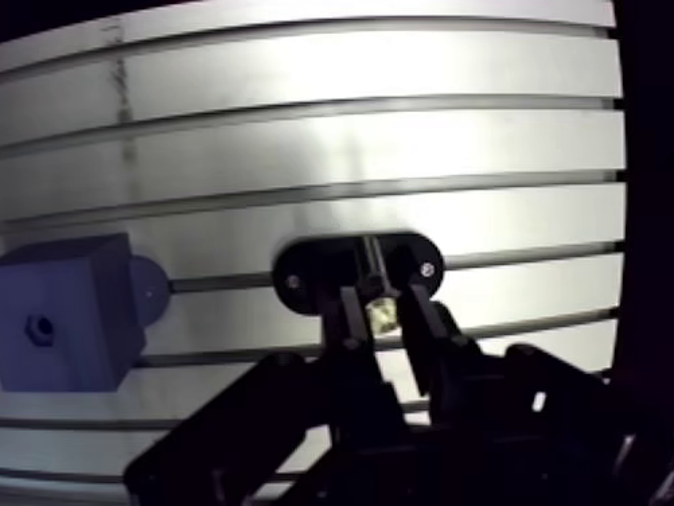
Prompt: I'd like the distance from the camera to pixel column 145, row 296. Report lengths in millimetres.
Response: 302 mm

Prompt: Tell me the distance from the viewpoint to pixel column 238, row 26. Report lengths in millimetres.
Response: 282 mm

Prompt: I want to know how far pixel column 106, row 210 is from pixel column 565, row 136. Report lengths in millimetres.
Response: 301 mm

Prompt: Where along the depth axis is pixel column 244, row 65, counting from the camera? Report lengths in millimetres.
Response: 285 mm

Prompt: What is the distance between the camera and pixel column 106, row 419? Report lengths in millimetres.
Response: 327 mm

Prompt: Is distance camera to pixel column 565, row 136 smaller than 100 mm? Return a boolean.
Response: false

